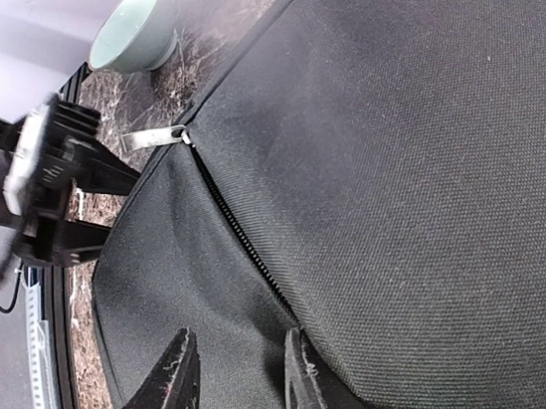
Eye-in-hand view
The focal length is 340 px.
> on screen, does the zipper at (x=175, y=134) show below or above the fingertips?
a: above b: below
a
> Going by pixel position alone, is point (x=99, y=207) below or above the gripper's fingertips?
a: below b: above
b
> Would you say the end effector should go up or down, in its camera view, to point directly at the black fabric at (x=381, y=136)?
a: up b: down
a
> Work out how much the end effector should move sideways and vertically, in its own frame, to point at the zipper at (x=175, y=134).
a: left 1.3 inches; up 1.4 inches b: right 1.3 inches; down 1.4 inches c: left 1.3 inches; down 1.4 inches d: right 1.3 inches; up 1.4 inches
a
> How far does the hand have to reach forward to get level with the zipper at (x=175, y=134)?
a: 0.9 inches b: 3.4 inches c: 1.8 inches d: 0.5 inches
b
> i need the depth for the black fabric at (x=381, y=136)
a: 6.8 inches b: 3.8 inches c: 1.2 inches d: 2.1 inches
b
